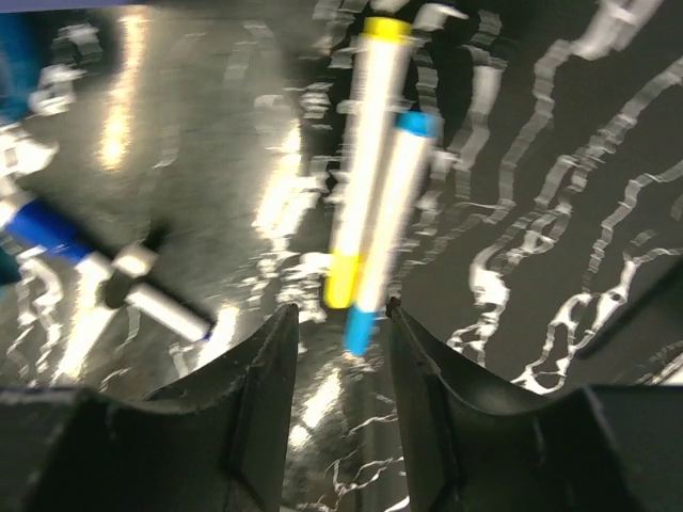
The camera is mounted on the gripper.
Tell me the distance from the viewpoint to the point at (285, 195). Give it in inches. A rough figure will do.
7 inches.
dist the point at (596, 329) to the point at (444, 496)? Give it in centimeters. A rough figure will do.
18 centimeters.
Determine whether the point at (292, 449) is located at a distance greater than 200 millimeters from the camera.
Yes.
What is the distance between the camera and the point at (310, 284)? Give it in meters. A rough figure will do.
0.21 meters.
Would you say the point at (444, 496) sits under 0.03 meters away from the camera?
No.
